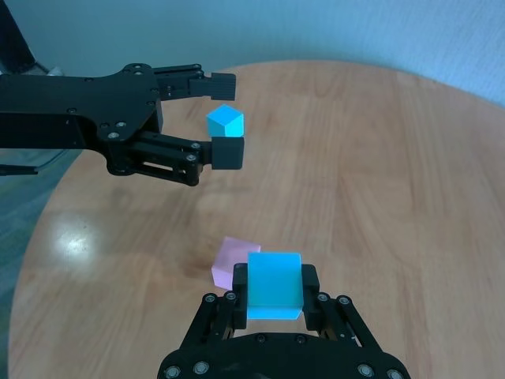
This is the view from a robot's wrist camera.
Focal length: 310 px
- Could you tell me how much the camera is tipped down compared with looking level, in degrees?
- Approximately 49 deg.
